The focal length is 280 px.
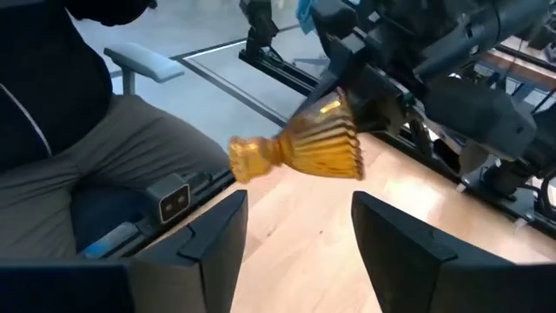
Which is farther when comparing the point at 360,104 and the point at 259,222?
the point at 259,222

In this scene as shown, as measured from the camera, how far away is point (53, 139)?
0.563 m

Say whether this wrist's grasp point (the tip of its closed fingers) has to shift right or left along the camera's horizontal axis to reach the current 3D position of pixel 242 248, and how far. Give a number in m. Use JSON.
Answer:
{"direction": "left", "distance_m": 0.022}

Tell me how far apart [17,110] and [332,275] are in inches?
23.56

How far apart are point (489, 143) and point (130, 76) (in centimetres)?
88.1

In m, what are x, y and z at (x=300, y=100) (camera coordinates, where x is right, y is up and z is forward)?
(0.184, 0.430, 2.230)

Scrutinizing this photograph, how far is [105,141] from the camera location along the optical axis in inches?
25.61

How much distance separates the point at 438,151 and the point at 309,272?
0.396 meters

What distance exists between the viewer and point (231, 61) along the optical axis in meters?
2.528

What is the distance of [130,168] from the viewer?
2.203 ft

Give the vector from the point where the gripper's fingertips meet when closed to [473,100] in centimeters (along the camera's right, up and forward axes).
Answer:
(10.0, 4.9, 4.7)

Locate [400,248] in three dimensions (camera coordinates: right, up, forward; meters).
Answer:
(0.032, -0.024, 0.073)

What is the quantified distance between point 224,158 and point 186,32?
2493 mm

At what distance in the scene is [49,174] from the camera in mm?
581

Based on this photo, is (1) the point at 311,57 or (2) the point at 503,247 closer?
(2) the point at 503,247

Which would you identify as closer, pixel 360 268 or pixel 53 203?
pixel 360 268

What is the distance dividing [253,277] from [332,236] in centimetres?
12.7

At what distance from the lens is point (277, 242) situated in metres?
0.367

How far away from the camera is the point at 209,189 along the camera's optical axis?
40.0 cm

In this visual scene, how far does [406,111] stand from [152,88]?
205.5 centimetres

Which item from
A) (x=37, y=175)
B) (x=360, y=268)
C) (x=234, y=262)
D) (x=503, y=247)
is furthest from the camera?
(x=37, y=175)

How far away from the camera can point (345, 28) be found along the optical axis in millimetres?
256

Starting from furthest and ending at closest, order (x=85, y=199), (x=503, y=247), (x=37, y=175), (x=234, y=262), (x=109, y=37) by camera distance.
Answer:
(x=109, y=37) → (x=85, y=199) → (x=37, y=175) → (x=503, y=247) → (x=234, y=262)

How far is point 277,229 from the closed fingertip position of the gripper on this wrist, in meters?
0.285

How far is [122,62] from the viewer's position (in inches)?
30.86

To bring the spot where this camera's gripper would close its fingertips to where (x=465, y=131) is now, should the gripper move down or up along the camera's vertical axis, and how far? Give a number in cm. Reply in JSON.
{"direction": "up", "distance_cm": 3.2}

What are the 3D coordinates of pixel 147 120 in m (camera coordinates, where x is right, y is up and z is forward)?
(-0.323, 0.085, 0.699)
